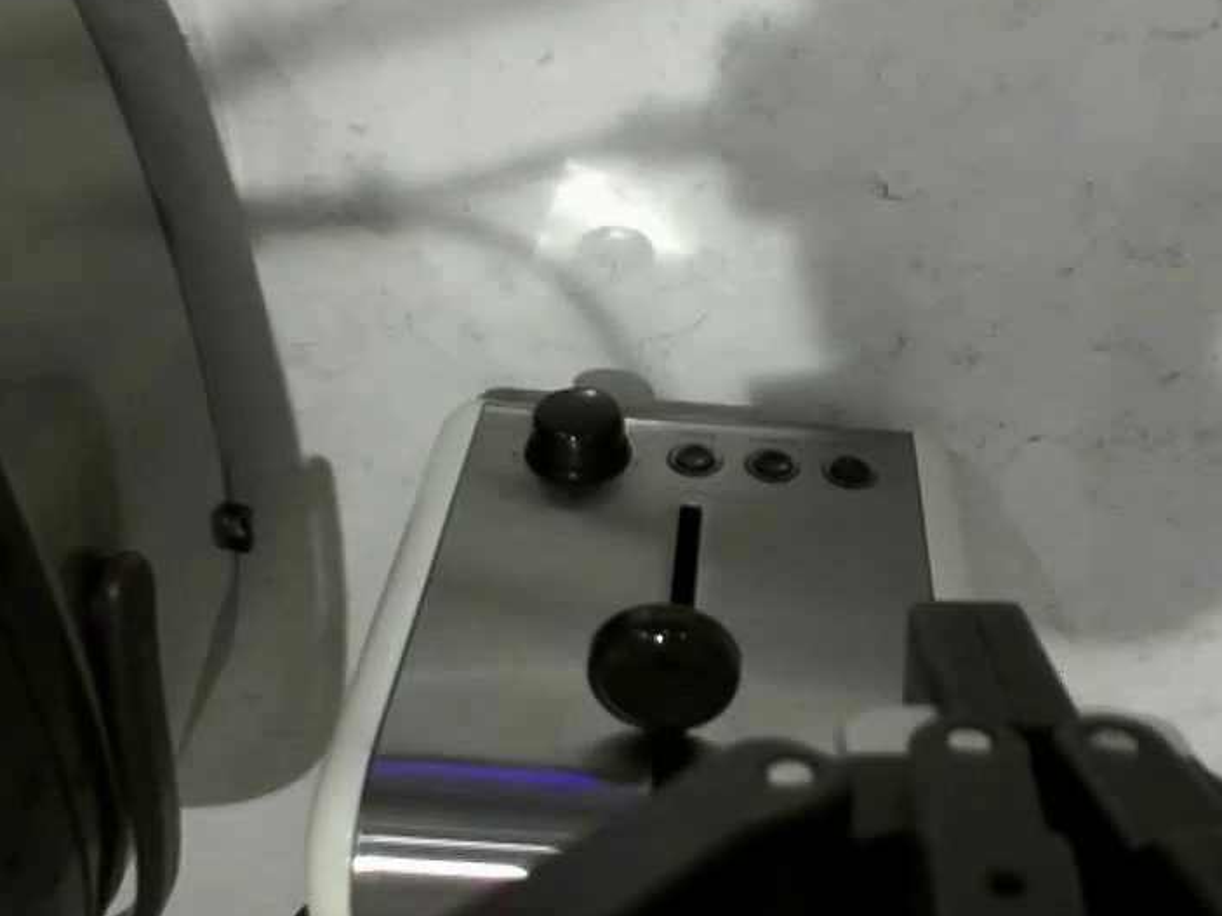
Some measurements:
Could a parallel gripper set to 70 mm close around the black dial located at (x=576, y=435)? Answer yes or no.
yes
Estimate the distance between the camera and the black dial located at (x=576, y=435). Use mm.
344 mm
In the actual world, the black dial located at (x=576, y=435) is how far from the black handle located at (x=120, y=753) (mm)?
141 mm
